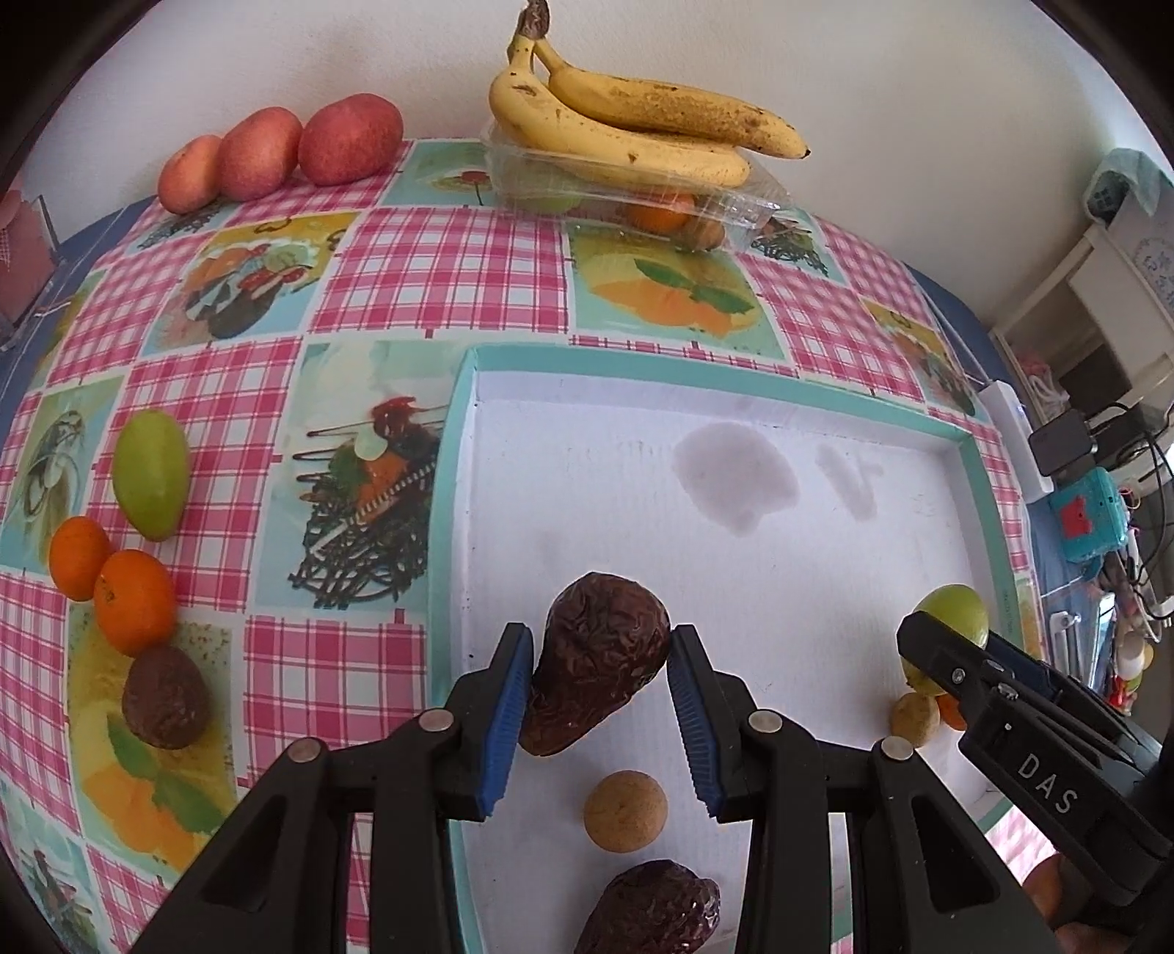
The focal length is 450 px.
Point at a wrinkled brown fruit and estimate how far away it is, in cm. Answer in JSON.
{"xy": [605, 643], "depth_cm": 10.6}
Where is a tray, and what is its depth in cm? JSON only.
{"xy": [789, 518], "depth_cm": 18.2}
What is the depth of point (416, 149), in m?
0.25
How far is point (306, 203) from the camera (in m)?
0.20
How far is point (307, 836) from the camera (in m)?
0.04
